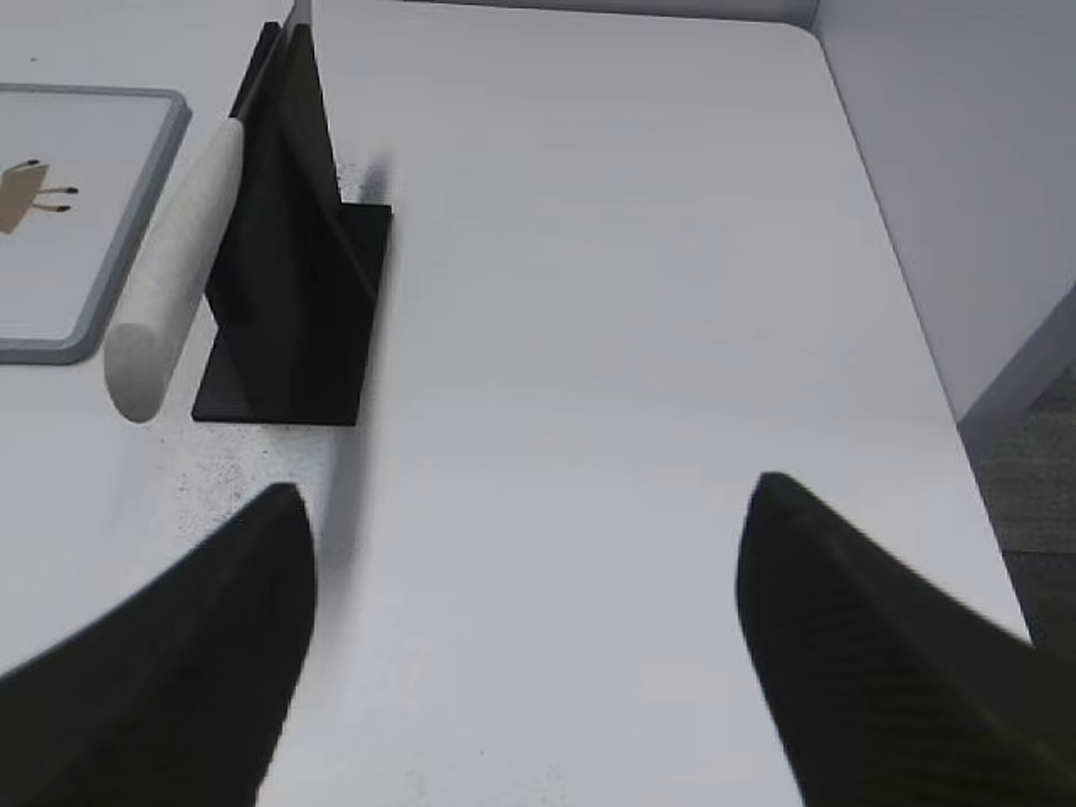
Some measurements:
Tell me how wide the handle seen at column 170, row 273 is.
2.2 cm
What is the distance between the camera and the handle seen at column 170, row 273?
26.4 cm
